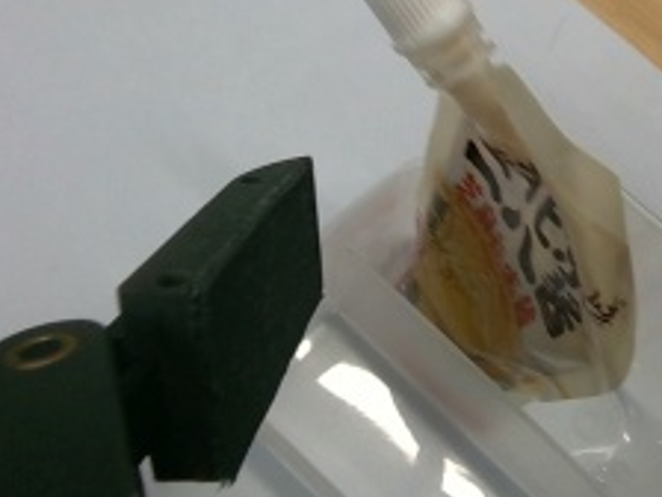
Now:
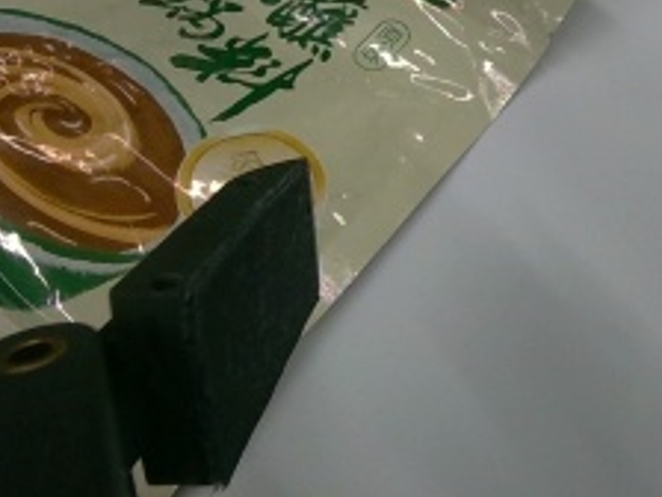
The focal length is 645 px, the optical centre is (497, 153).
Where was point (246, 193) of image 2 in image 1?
on the gripper
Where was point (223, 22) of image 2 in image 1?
out of view
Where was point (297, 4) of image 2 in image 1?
out of view
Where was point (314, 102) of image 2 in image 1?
out of view
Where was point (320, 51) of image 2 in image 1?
out of view
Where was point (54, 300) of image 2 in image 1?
out of view
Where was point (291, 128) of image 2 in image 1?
out of view
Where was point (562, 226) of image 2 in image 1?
out of view
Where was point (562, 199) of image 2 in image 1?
out of view
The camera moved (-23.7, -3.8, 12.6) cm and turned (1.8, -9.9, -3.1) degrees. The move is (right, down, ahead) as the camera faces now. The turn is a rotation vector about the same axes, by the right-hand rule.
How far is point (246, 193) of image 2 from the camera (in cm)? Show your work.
In image 1: it moves with the camera, so can't triangulate
Depth by eye: about 8.4 cm
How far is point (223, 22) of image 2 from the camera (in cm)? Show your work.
In image 1: out of view, so can't triangulate
Depth by eye: about 15.8 cm
